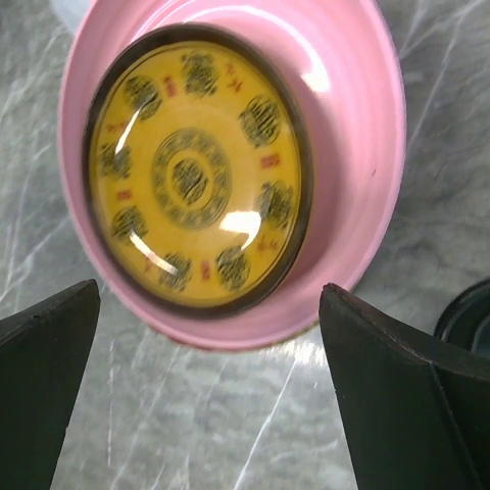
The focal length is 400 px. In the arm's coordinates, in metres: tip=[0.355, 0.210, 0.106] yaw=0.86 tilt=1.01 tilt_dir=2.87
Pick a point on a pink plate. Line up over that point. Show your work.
Pink plate: pixel (331, 48)
Where the gripper would land: (268, 281)
Gap right in the image ~ 0.034 m
Gap up in the image ~ 0.099 m
Image right, in the arm's axes = (cos(yaw), sin(yaw)) = (cos(0.86), sin(0.86)) = (0.652, 0.758)
Image up, in the arm's axes = (-sin(yaw), cos(yaw)) = (-0.758, 0.652)
Move = gap right * image right + gap up * image up = 0.034 * (0.652, 0.758) + 0.099 * (-0.758, 0.652) = (-0.053, 0.090) m
Target = tip + move = (0.355, 0.210) + (-0.053, 0.090) = (0.302, 0.300) m
Distance to move = sqrt((-0.053)**2 + 0.090**2) = 0.104 m
Lined up before moving (within 0.02 m)? 0.104 >= 0.02, so no
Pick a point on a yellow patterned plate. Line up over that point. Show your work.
Yellow patterned plate: pixel (197, 153)
Where the gripper would land: (268, 281)
Gap right in the image ~ -0.044 m
Gap up in the image ~ 0.066 m
Image right, in the arm's axes = (cos(yaw), sin(yaw)) = (cos(0.86), sin(0.86)) = (0.652, 0.758)
Image up, in the arm's axes = (-sin(yaw), cos(yaw)) = (-0.758, 0.652)
Move = gap right * image right + gap up * image up = -0.044 * (0.652, 0.758) + 0.066 * (-0.758, 0.652) = (-0.079, 0.010) m
Target = tip + move = (0.355, 0.210) + (-0.079, 0.010) = (0.276, 0.220) m
Distance to move = sqrt((-0.079)**2 + 0.010**2) = 0.080 m
Lined up before moving (within 0.02 m)? 0.080 >= 0.02, so no
